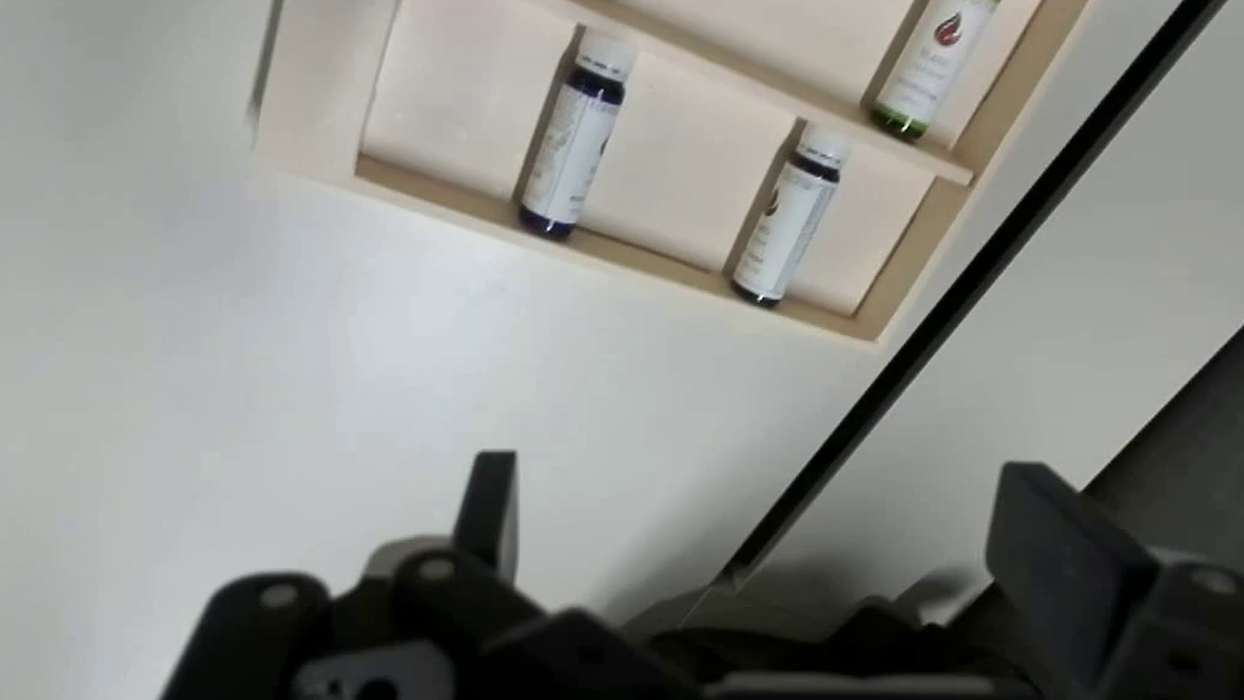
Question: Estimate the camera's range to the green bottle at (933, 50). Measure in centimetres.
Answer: 34.7 centimetres

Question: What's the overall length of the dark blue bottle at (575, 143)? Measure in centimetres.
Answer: 7.8 centimetres

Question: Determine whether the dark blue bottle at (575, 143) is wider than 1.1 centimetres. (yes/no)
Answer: yes

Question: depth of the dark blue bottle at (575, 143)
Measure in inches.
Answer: 13.4 inches

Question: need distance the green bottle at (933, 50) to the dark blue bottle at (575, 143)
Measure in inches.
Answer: 5.7 inches

